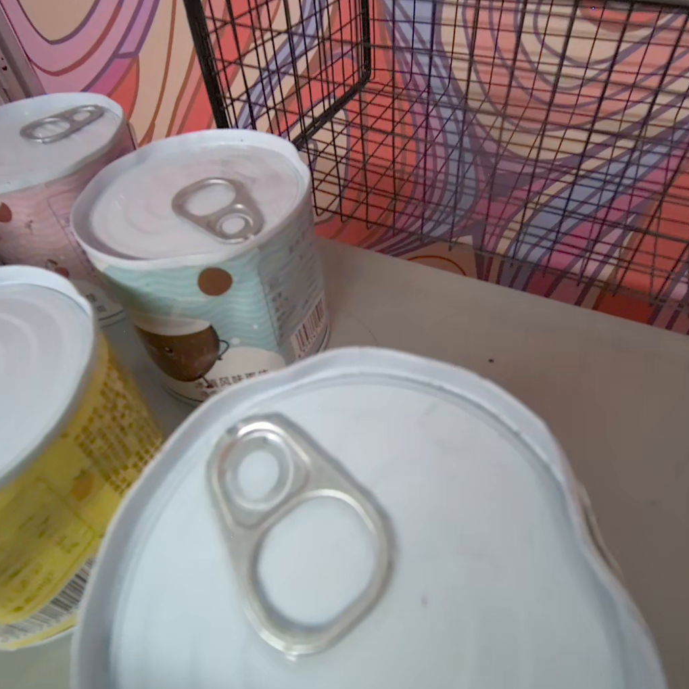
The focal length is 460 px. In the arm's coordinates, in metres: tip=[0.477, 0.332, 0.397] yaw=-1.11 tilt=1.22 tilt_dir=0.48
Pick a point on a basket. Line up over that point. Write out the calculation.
Basket: pixel (647, 138)
Spot straight below the gripper: (358, 663)
Offset right in the image ≈ 0.196 m
Offset up in the image ≈ 0.277 m
Image right, in the arm's axes = (cos(yaw), sin(yaw)) = (cos(-1.11), sin(-1.11)) = (0.445, -0.896)
Image up, in the arm's axes = (-sin(yaw), cos(yaw)) = (0.896, 0.445)
Move = offset right · image right + offset up · image up = 0.196 · (0.445, -0.896) + 0.277 · (0.896, 0.445) = (0.335, -0.052) m
New position = tip + move = (0.477, 0.332) + (0.335, -0.052) = (0.812, 0.280) m
Length of the move = √(0.335² + (-0.052)²) = 0.339 m
Lined up before moving (within 0.02 m)? 0.339 ≥ 0.02, so no
